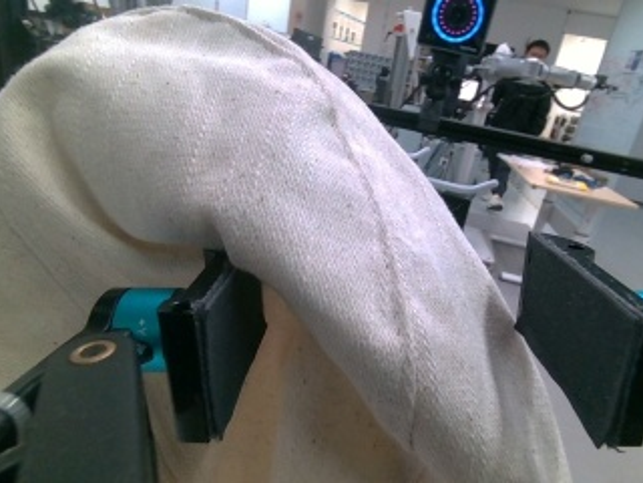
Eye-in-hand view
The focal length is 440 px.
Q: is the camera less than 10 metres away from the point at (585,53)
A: Yes.
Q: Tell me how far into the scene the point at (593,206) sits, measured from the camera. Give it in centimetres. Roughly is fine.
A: 271 centimetres.
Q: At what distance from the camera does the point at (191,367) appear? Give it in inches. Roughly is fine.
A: 3 inches.
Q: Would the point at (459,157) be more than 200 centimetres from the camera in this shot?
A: Yes.
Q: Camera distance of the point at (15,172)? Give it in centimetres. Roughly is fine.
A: 11 centimetres.
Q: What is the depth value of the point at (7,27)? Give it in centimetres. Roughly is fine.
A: 106 centimetres.
